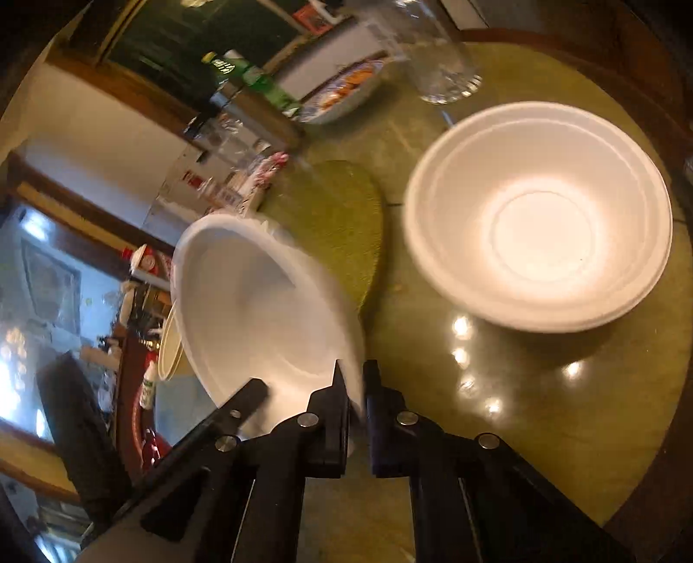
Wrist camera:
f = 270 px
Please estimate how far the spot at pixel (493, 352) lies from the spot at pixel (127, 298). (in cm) around 91.6cm
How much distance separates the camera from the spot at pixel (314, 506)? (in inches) around 6.8in
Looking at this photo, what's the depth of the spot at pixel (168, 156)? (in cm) around 123.8cm
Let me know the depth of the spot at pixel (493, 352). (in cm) around 14.7cm
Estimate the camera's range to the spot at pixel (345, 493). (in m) around 0.165m
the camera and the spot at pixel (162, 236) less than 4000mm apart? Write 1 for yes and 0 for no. 1
